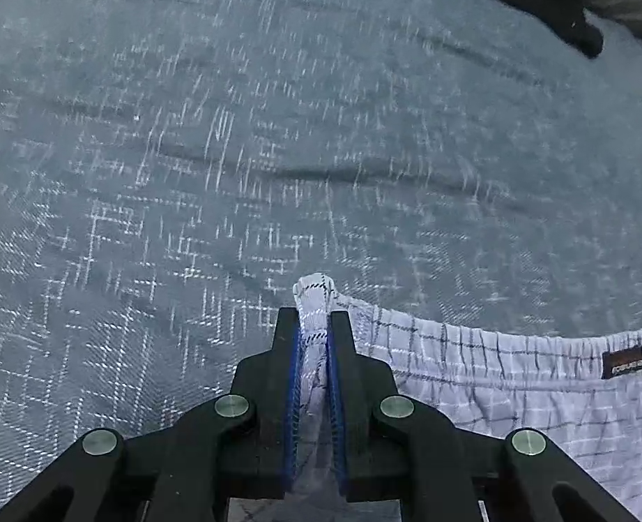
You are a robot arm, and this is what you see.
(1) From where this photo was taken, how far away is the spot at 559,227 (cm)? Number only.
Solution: 24.1
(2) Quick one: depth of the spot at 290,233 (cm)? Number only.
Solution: 18.4
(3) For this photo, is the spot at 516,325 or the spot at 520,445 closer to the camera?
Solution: spot at 520,445
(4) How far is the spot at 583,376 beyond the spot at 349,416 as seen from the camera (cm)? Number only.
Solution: 9.9
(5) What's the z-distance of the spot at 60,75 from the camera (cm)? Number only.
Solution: 19.2
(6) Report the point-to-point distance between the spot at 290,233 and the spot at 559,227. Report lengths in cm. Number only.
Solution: 17.3
